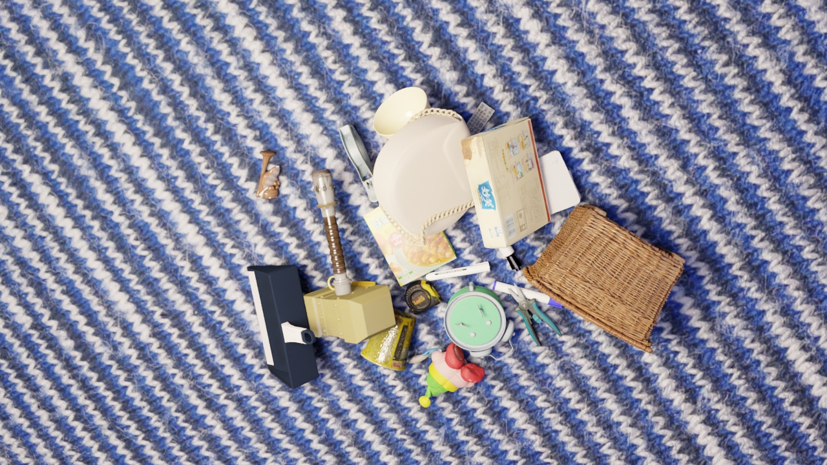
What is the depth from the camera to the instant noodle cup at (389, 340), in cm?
122.1
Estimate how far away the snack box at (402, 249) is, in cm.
121.1
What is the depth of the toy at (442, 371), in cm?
122.0
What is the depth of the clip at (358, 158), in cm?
119.3
